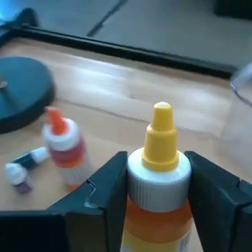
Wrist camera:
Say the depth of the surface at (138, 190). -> Approximately 8.8 cm
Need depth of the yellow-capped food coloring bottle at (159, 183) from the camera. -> Approximately 8.3 cm
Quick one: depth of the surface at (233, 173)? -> Approximately 27.0 cm
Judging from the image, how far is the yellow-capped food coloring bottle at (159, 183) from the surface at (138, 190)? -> Approximately 1.0 cm
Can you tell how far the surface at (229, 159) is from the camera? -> Approximately 28.3 cm
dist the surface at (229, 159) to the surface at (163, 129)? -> Approximately 23.5 cm
